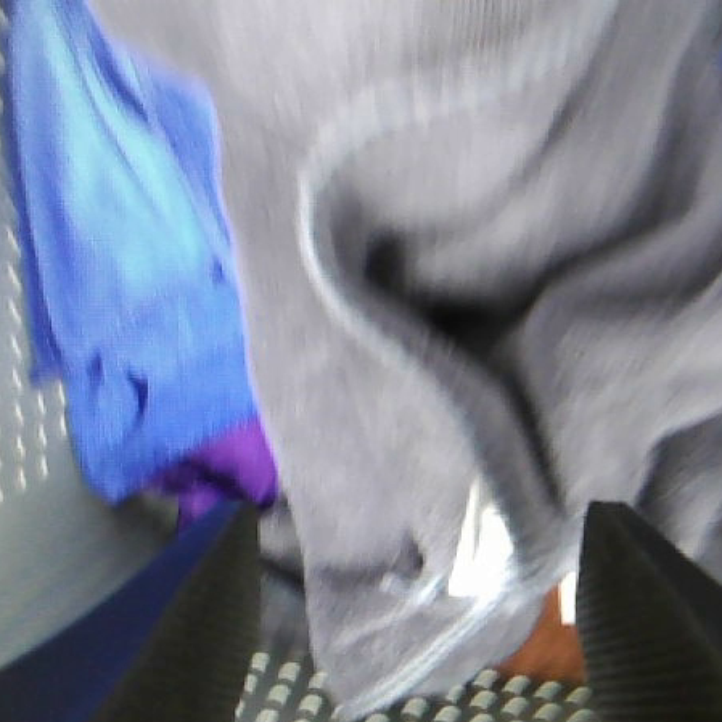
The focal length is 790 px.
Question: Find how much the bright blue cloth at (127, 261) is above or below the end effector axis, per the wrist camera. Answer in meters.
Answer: Up 0.015 m.

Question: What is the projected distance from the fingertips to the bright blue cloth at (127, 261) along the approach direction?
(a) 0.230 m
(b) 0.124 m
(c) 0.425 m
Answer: b

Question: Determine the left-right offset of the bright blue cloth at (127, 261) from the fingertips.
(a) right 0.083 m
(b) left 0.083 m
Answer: b

